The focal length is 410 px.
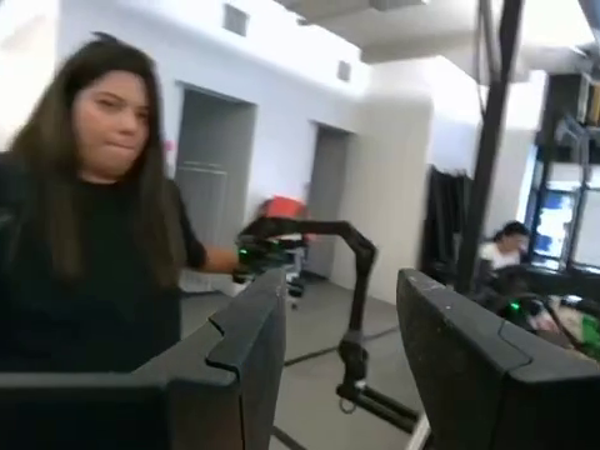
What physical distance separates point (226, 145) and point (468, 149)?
283.1 cm

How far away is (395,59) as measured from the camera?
4.603 metres

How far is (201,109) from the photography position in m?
4.312

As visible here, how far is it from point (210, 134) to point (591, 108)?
12.574 feet

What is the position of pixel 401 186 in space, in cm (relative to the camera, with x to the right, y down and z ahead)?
(114.3, -42.6, 451.4)

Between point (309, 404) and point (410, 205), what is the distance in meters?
2.633

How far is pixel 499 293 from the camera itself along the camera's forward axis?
2.228 ft

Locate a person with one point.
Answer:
(80, 225)

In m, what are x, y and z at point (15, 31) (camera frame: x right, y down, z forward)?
(-2.169, -1.475, 3.142)

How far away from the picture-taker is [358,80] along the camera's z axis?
191.06 inches

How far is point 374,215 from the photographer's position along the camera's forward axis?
4.711 meters

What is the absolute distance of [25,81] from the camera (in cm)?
307.7

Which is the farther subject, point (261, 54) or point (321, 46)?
point (321, 46)

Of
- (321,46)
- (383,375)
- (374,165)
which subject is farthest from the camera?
(374,165)

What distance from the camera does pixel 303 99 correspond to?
173.59 inches

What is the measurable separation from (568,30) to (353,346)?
395.9 cm

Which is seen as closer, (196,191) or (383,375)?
(383,375)

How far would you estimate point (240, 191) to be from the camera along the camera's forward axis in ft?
13.942
